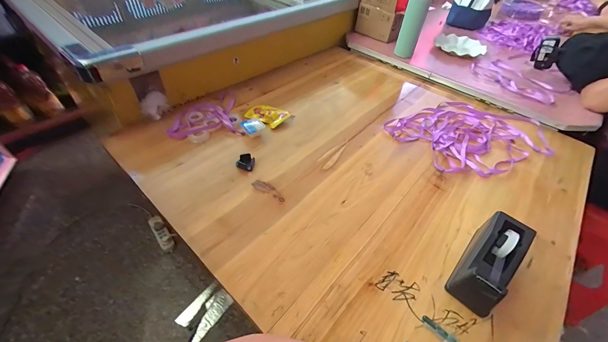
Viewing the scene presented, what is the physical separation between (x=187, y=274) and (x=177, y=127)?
77.4cm

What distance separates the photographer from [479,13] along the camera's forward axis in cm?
115.4

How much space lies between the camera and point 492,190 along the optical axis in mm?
554

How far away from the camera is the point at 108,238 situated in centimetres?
128.1

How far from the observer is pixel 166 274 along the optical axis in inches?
44.94

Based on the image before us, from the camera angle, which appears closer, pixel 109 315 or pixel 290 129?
pixel 290 129

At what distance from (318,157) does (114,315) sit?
1084mm

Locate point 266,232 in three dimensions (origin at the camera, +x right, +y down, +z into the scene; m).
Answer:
(-0.064, 0.106, 0.459)

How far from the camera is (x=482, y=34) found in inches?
45.82

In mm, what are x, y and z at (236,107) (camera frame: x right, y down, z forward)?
(-181, -169, 710)

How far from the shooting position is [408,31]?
90.6 cm

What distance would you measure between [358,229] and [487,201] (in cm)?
27.8

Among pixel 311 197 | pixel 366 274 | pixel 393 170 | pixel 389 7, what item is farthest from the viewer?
pixel 389 7

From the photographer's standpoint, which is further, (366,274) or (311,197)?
(311,197)

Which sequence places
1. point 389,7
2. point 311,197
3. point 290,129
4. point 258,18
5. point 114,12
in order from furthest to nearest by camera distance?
point 114,12
point 389,7
point 258,18
point 290,129
point 311,197

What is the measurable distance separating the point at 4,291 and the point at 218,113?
50.18 inches

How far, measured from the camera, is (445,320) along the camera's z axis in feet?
1.228

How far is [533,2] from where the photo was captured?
5.075 ft

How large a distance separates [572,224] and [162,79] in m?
0.915

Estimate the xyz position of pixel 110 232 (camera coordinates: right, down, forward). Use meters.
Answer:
(-0.970, 0.307, 1.331)

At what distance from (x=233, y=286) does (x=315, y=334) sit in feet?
0.440

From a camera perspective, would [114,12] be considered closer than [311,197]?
No

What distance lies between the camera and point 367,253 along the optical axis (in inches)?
17.29
